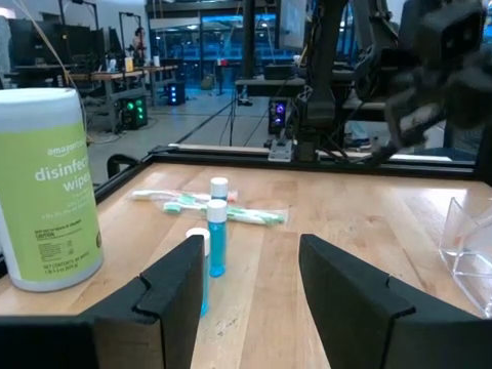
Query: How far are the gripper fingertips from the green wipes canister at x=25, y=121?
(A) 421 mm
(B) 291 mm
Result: B
